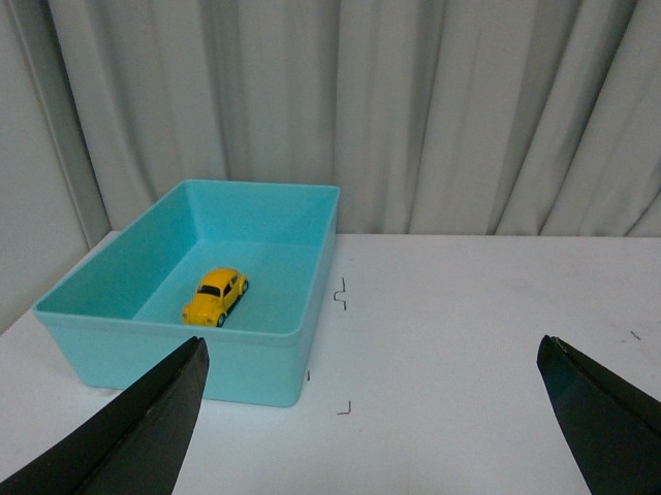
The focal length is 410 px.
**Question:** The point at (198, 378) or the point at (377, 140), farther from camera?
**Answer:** the point at (377, 140)

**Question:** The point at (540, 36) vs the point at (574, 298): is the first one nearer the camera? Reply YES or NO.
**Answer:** YES

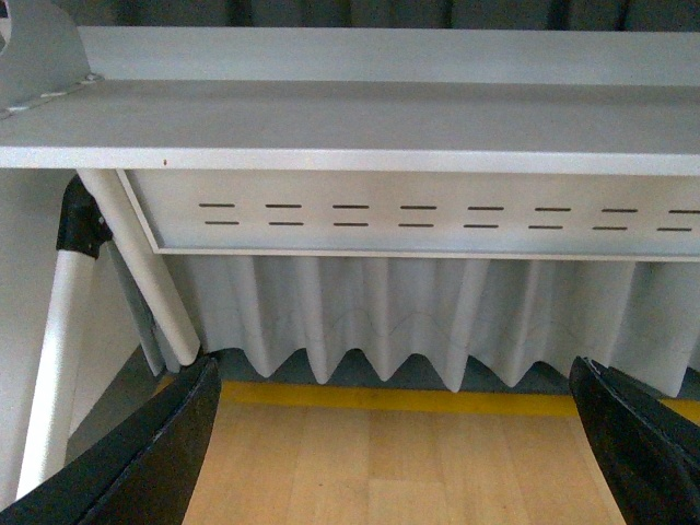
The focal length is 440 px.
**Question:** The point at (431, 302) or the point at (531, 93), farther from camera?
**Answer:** the point at (431, 302)

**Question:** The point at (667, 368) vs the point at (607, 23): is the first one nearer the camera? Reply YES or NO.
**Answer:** NO

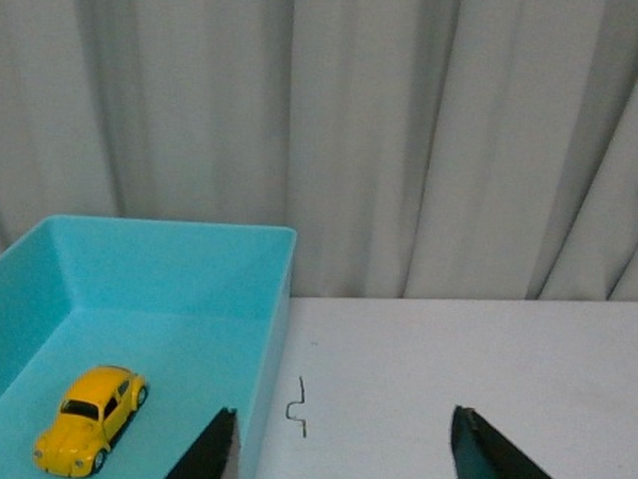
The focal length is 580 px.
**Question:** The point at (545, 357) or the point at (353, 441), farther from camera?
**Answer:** the point at (545, 357)

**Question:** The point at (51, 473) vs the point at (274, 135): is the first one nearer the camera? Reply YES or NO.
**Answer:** YES

